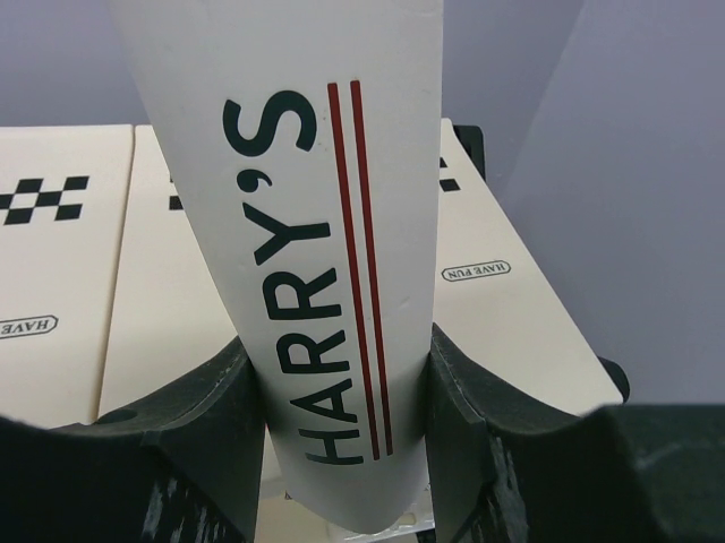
What distance separates the surface at (192, 485) from the camera? A rough figure will do.
=> 7 cm
Camera-to-surface at (529, 317) range? A rough figure will do.
=> 24 cm
The surface at (301, 194) — depth? A rough figure will do.
=> 8 cm
How far from the camera would you say the surface at (662, 25) is? A rough figure will do.
=> 32 cm
what is distance of the surface at (418, 164) to the camera
A rough figure will do.
=> 8 cm
Please report the distance between the lens and the surface at (100, 378). A rough figure will do.
=> 18 cm
Distance, the surface at (100, 378) to the surface at (529, 317)? A rough figure will do.
=> 21 cm
Measure the straight-line distance from the surface at (535, 299) to the surface at (418, 164). A rough figure will do.
=> 19 cm
